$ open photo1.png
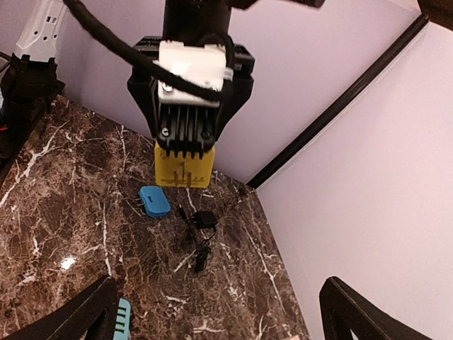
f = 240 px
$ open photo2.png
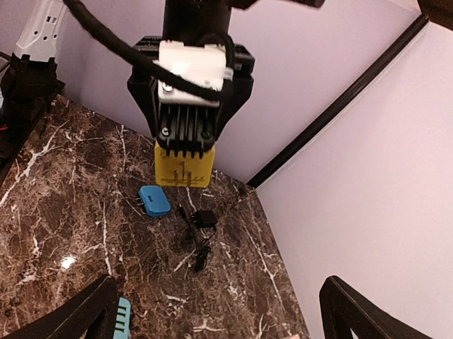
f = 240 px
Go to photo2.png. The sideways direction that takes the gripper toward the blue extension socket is left.
